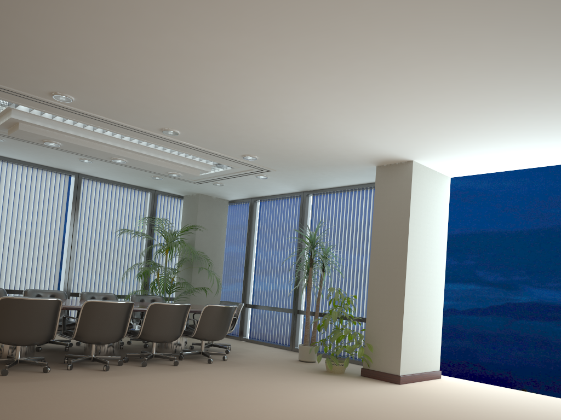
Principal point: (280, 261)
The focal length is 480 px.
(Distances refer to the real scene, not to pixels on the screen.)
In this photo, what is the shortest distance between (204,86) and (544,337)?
98.0 ft

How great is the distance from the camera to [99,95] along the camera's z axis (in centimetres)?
511

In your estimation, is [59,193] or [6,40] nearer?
[6,40]

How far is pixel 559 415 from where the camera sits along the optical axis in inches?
208

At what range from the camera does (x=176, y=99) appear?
5055 millimetres

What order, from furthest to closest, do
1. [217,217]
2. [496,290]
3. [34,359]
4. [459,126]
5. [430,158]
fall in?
[496,290], [217,217], [430,158], [34,359], [459,126]

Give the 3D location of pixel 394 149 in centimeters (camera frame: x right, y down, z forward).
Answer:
(146, -143, 616)

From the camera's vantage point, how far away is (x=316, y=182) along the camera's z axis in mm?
8381

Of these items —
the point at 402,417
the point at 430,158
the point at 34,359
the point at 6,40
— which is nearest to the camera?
the point at 6,40

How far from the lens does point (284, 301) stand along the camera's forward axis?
31.4 ft

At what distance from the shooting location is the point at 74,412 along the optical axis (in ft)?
13.2

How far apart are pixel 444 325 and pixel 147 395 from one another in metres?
28.7

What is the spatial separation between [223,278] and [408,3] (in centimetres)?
847

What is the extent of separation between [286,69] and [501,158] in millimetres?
3498

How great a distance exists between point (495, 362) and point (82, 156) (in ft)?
93.6

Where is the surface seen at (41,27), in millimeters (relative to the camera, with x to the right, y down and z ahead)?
(-1862, -1827, 3762)

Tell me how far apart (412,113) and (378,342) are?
3.20m

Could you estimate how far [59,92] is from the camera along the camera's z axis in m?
5.09

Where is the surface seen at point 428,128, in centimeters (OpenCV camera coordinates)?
(163, -147, 534)

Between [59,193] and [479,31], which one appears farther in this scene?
[59,193]

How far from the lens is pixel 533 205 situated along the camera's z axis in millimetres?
29652

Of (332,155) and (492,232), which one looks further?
(492,232)

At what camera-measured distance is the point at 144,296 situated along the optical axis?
8.62 m
